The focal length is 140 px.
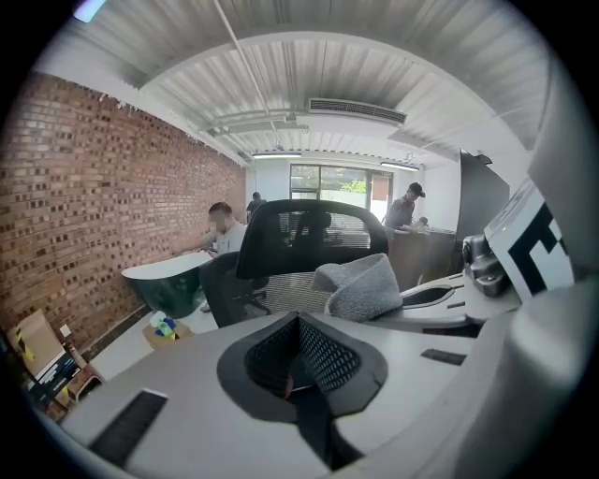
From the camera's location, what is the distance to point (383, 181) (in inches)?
156.50

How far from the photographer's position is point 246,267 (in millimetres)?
252

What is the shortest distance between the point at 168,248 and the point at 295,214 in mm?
2253

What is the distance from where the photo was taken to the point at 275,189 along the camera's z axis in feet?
13.680

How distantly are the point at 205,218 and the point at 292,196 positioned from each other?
2.637 meters

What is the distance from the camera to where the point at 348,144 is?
303.3 centimetres

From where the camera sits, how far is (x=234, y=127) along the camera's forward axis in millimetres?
2062

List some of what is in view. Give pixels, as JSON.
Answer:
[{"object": "cloth", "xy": [362, 285]}]

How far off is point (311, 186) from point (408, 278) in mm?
3732

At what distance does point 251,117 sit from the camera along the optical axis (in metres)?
1.900

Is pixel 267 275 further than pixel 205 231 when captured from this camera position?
No

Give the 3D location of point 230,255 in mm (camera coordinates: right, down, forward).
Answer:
(-156, 40, 300)

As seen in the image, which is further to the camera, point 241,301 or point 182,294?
point 182,294

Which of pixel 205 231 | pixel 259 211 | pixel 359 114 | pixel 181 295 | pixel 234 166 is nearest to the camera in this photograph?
pixel 259 211

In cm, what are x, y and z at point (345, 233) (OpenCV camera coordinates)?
(10.3, -1.1, 30.6)

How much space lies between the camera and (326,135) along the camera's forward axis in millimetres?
2672

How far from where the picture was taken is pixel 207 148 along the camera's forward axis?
2152mm

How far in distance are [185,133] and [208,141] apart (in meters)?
0.576
